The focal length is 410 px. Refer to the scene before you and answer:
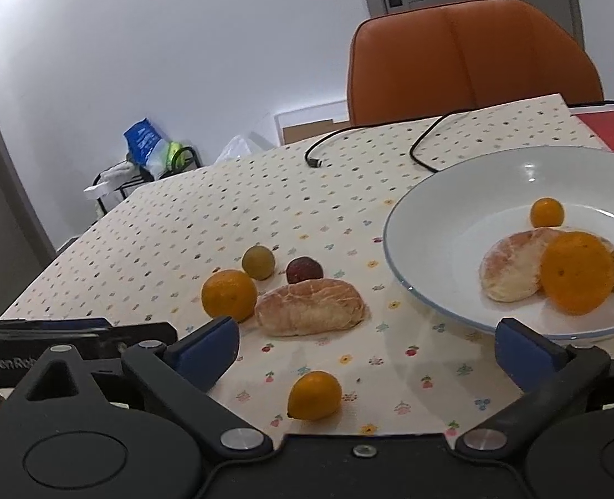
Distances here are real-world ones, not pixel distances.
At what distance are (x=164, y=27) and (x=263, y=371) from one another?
1915 mm

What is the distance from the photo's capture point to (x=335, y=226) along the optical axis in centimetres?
34.5

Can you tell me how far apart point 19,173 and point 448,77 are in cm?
294.1

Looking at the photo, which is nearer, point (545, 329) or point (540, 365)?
point (540, 365)

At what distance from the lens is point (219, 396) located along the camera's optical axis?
8.74 inches

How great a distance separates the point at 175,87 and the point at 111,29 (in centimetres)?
50.1

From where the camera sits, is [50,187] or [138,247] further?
[50,187]

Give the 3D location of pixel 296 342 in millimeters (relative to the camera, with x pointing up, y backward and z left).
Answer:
(-55, -244, 7)

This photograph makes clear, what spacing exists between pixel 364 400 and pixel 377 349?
0.111 feet

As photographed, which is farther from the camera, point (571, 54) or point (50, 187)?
point (50, 187)

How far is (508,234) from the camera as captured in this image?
257 mm

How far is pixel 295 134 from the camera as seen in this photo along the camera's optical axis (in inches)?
69.08

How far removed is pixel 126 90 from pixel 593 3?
2156mm

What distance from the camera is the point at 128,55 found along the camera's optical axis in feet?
5.812

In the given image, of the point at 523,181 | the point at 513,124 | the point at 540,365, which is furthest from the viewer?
the point at 513,124

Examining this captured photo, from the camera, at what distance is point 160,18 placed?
5.372ft

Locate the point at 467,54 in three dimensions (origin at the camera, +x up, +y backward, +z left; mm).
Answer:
(341, -626, -274)

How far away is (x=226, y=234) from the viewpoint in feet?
1.318

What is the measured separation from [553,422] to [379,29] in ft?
2.215

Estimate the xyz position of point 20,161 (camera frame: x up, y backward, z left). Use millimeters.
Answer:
(561, -2349, 2041)

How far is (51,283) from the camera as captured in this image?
0.444m

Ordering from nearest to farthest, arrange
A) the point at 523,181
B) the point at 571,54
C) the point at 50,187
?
the point at 523,181, the point at 571,54, the point at 50,187

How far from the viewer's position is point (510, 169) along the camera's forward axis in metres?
0.284
